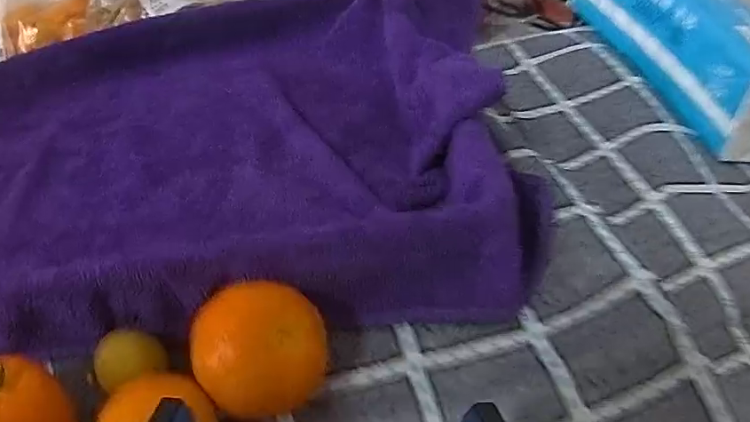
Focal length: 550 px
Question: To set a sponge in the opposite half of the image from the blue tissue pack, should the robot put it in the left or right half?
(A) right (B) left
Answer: B

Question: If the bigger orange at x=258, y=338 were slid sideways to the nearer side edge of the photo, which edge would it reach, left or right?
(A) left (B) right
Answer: A

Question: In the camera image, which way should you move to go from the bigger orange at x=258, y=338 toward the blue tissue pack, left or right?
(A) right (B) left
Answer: A

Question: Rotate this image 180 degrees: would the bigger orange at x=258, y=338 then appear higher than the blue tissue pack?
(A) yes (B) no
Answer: A

